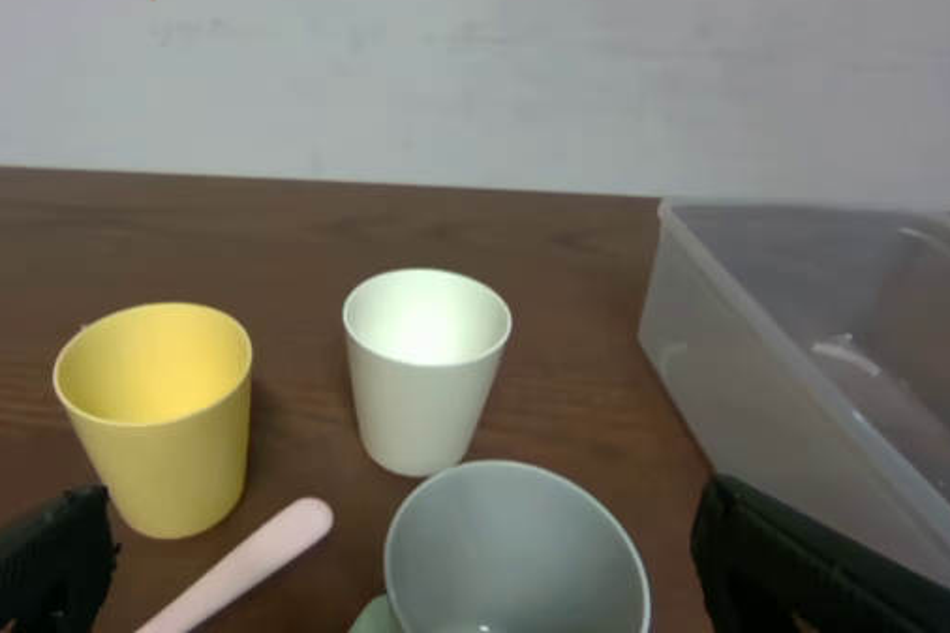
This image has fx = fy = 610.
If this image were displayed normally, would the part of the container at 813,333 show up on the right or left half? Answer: right
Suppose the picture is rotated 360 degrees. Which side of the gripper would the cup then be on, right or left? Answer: left
